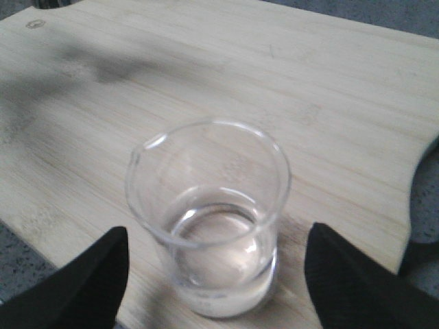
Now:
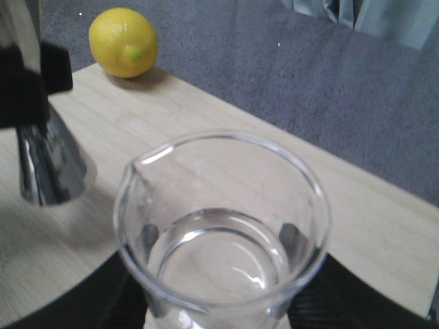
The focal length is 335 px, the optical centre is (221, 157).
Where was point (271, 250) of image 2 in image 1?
moved
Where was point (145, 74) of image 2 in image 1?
out of view
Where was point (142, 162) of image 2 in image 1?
moved
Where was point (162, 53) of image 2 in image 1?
out of view
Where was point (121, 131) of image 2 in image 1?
[121, 26]
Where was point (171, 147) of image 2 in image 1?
moved
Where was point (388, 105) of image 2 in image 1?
out of view
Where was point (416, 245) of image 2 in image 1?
[430, 75]
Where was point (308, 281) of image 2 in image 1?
on the gripper
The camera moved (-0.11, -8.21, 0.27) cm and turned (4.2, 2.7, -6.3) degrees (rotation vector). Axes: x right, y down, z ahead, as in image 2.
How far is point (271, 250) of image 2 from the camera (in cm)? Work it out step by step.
Match in image 1: it moved, so can't triangulate
Depth by eye: about 12.1 cm
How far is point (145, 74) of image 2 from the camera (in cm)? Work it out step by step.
Match in image 1: out of view, so can't triangulate
Depth by eye: about 37.5 cm
